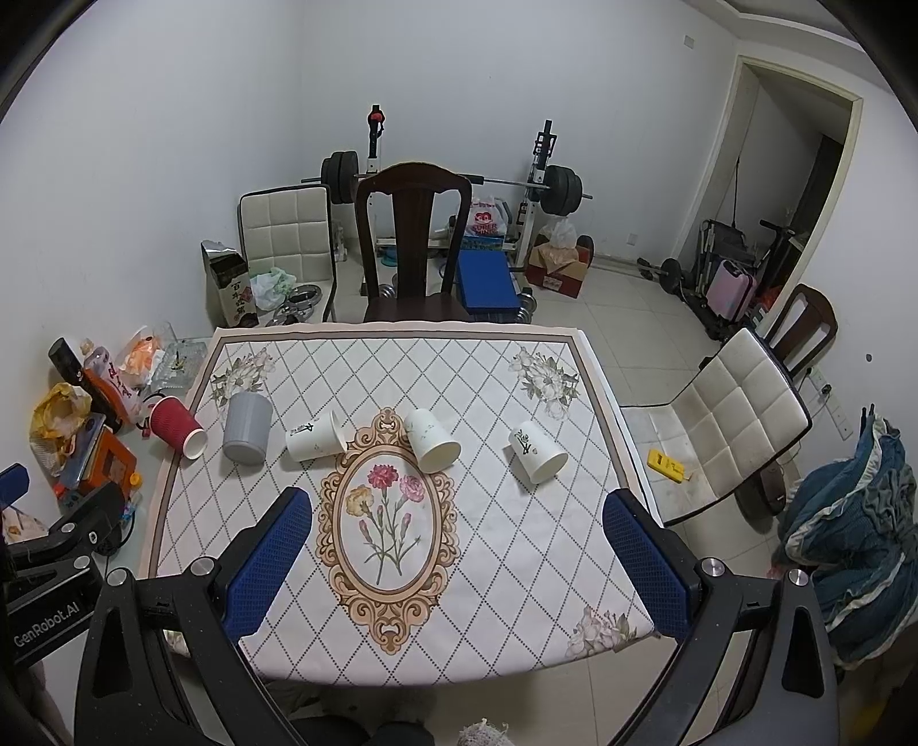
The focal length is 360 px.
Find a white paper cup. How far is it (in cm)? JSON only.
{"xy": [435, 449], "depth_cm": 52.2}
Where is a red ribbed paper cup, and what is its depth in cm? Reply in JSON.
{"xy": [173, 423], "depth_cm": 47.8}
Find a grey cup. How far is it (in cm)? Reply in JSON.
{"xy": [250, 410], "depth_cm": 51.3}
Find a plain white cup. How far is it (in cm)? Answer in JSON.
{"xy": [316, 439], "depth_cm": 51.8}
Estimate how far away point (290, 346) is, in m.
0.709
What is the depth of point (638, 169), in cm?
197.7
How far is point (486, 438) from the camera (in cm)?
61.8
